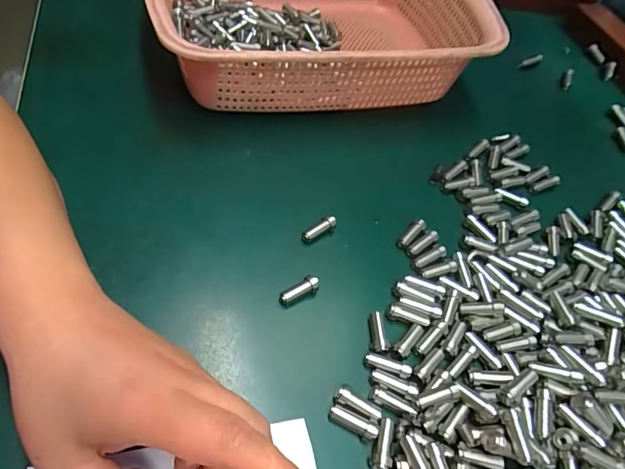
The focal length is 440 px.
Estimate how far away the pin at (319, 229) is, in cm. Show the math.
Edge pixels: (301, 239), (336, 220)
True span ≈ 2.9 cm
Apparent span = √((336 − 301)² + (239 − 220)²) = 40 px
Depth = focal length × true span / apparent span = 440 × 2.9 / 40 = 31.9 cm
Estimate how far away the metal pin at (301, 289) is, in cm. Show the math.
Edge pixels: (278, 300), (319, 280)
True span ≈ 2.9 cm
Apparent span = √((319 − 278)² + (300 − 280)²) = 46 px
Depth = focal length × true span / apparent span = 440 × 2.9 / 46 = 27.7 cm
